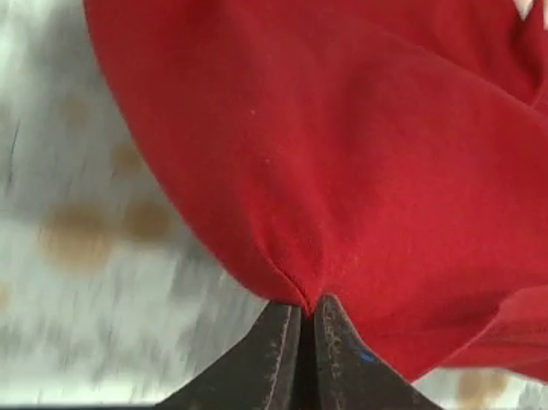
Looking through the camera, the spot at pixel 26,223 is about 0.315 metres away.
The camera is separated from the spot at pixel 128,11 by 0.328 metres.
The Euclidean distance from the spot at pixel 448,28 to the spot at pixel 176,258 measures 0.345 metres.
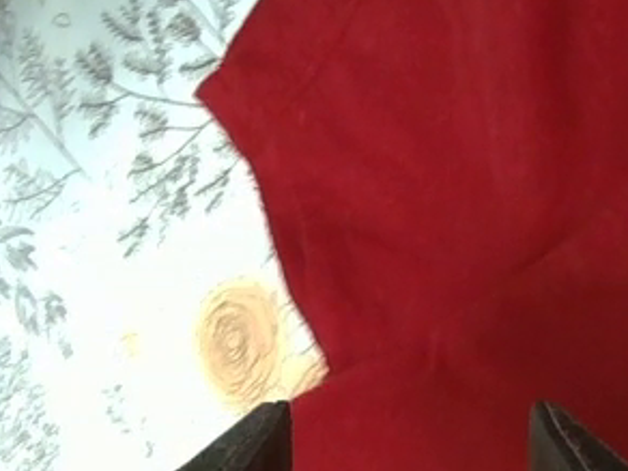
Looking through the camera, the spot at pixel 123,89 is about 0.299 metres away.
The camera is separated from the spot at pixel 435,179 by 0.202 metres.
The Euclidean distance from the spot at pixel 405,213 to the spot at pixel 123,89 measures 0.133 metres.
